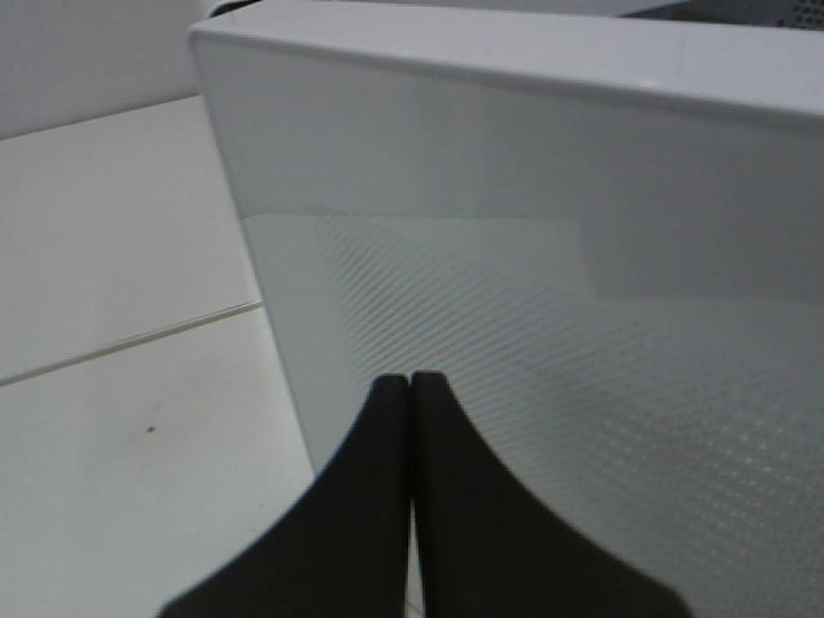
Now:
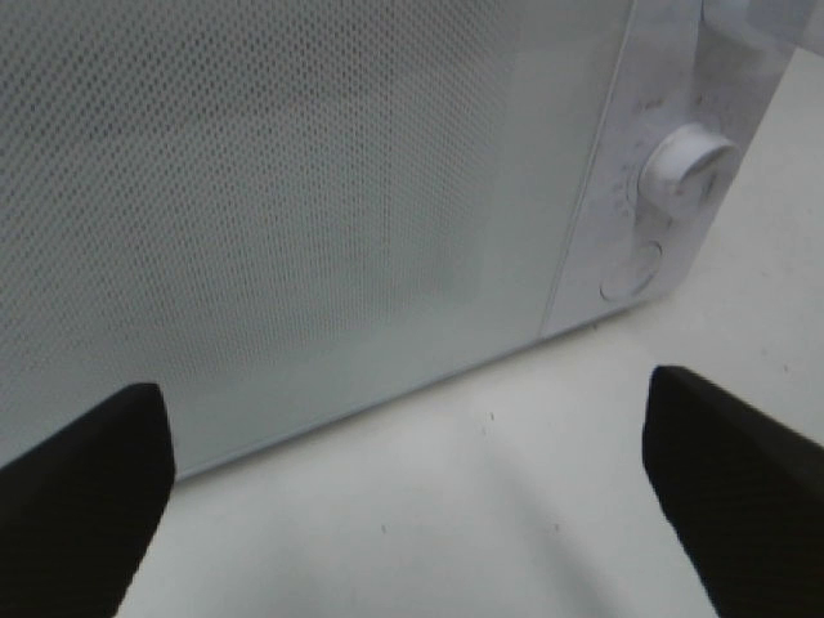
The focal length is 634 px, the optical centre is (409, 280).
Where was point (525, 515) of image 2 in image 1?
out of view
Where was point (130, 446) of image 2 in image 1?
on the gripper
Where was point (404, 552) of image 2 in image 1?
out of view
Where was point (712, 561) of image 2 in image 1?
on the gripper
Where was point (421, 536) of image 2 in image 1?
out of view
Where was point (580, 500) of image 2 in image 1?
out of view
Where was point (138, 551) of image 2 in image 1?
on the gripper
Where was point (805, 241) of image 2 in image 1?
out of view
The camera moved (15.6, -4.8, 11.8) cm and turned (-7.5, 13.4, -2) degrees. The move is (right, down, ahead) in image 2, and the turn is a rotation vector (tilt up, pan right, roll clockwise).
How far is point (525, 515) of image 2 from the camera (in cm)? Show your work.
Same point in image 1: out of view, so can't triangulate
Estimated depth: about 25.8 cm
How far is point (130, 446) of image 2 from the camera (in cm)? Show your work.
Same point in image 1: it moves with the camera, so can't triangulate
Estimated depth: about 10.5 cm
